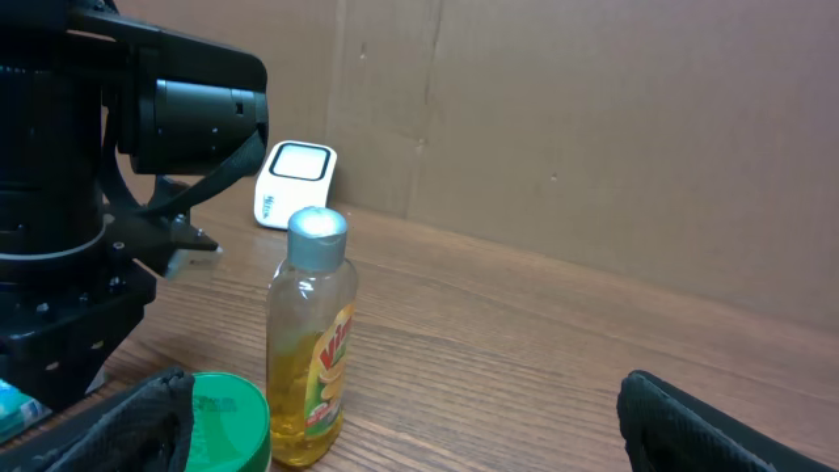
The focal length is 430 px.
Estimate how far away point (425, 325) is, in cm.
42.4
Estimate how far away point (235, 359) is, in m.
0.34
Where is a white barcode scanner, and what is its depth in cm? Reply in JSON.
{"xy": [295, 176], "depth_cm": 55.1}
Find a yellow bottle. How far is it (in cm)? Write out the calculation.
Pixel: (316, 279)
Opposite edges: (267, 333), (346, 341)
Size in the image = √((346 − 267)² + (341 − 333)²) = 79 px
Physical size ≈ 4.3 cm
Distance from the camera = focal length × physical size ÷ size in the image = 430 × 4.3 ÷ 79 = 23.4 cm
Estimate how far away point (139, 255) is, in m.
0.24
